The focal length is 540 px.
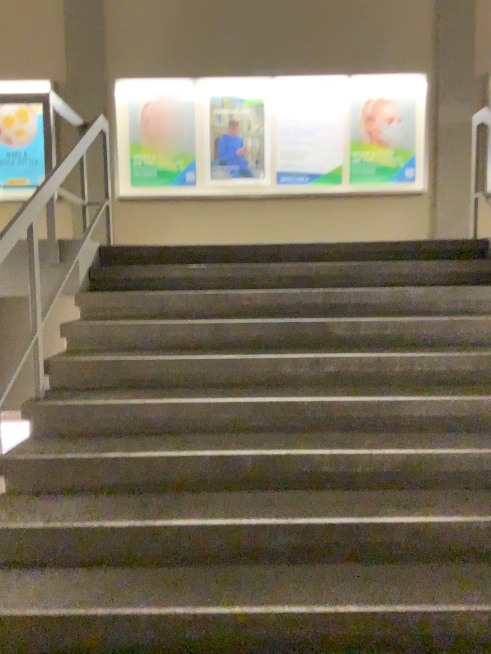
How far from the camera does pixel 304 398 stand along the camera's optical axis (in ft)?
8.16

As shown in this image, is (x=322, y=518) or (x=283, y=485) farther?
(x=283, y=485)

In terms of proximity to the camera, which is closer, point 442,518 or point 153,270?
point 442,518

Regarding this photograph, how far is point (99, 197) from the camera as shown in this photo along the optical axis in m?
3.76

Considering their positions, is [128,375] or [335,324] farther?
[335,324]

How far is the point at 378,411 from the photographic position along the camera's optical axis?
2486mm

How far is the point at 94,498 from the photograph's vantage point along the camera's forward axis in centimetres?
219

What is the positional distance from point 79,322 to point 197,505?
5.13 ft

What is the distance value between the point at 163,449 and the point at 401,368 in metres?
1.22

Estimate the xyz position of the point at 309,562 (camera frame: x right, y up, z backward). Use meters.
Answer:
(0.24, -0.91, -2.02)

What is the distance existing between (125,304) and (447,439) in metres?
2.06

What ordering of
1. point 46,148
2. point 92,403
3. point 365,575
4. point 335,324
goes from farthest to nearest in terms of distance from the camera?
point 46,148 → point 335,324 → point 92,403 → point 365,575

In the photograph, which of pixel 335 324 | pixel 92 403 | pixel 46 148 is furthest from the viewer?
pixel 46 148

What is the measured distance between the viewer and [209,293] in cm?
352

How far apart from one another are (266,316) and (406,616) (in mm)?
1850

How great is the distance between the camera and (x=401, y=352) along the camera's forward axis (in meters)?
2.75

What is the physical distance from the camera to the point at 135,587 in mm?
1881

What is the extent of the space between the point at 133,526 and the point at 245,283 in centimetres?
190

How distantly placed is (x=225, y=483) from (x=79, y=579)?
649mm

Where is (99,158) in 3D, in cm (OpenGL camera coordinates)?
(-103, 115, -384)

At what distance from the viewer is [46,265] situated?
326 cm

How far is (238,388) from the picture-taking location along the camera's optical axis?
275 centimetres

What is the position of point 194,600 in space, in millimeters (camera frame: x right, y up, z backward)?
(-165, -925, -1781)
